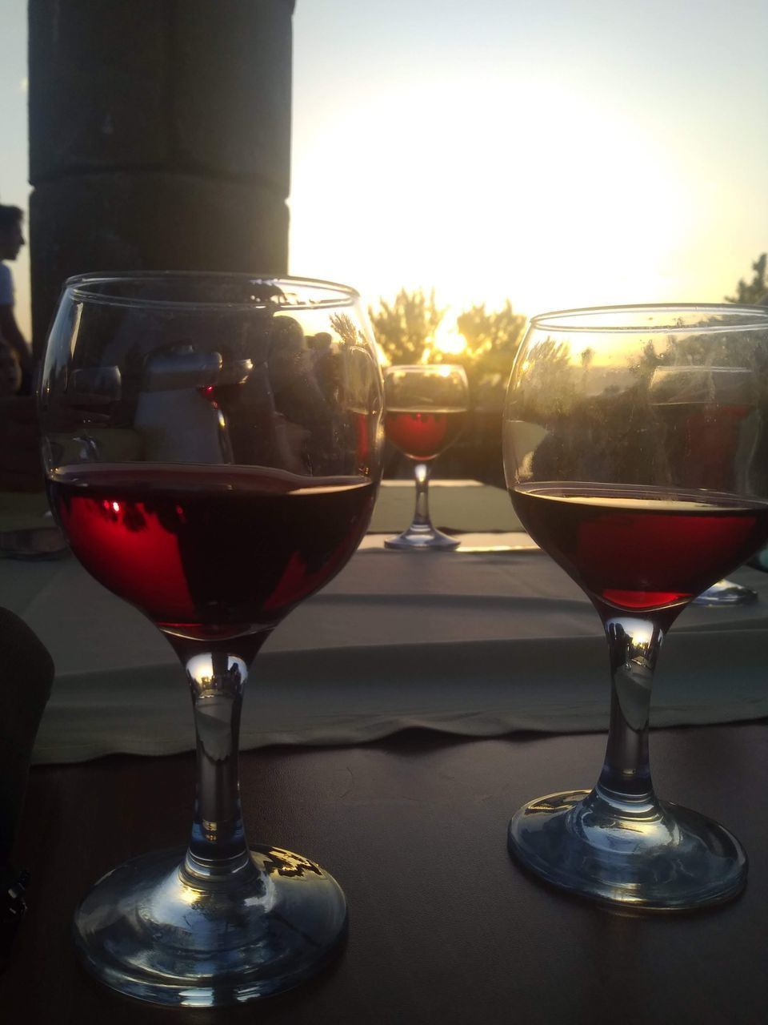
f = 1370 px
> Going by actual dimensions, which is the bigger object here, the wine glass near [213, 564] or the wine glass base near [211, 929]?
The wine glass, by longest dimension.
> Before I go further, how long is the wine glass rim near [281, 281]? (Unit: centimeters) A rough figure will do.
7 cm end to end.
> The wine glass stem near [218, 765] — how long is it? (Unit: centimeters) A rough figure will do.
I'd guess 5 cm.
